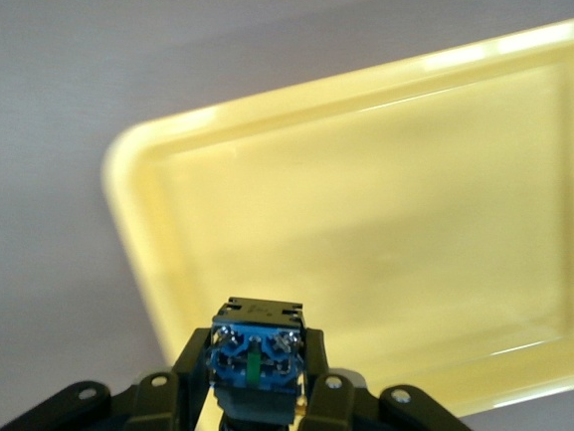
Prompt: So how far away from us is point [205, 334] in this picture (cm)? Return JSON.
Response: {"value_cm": 15.0}

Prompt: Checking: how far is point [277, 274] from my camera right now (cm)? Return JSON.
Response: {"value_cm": 28.3}

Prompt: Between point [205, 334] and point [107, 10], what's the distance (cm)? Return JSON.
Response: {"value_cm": 20.4}

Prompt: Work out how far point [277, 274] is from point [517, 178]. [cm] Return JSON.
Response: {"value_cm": 18.7}

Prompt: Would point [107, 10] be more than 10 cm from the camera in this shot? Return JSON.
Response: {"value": true}

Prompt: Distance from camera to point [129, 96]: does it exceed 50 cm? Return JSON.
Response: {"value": false}

